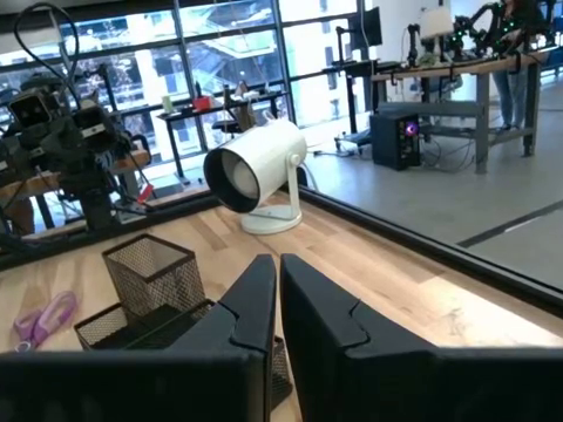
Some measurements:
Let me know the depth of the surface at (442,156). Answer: About 3.74 m
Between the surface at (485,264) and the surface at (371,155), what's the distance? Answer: About 3.85 m
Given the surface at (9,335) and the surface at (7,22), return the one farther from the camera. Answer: The surface at (7,22)
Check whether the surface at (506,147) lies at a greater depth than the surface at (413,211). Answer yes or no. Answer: Yes
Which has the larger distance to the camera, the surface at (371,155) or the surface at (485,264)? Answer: The surface at (371,155)
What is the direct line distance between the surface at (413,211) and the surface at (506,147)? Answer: About 1.62 m
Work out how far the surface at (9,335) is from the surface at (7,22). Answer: About 4.67 m
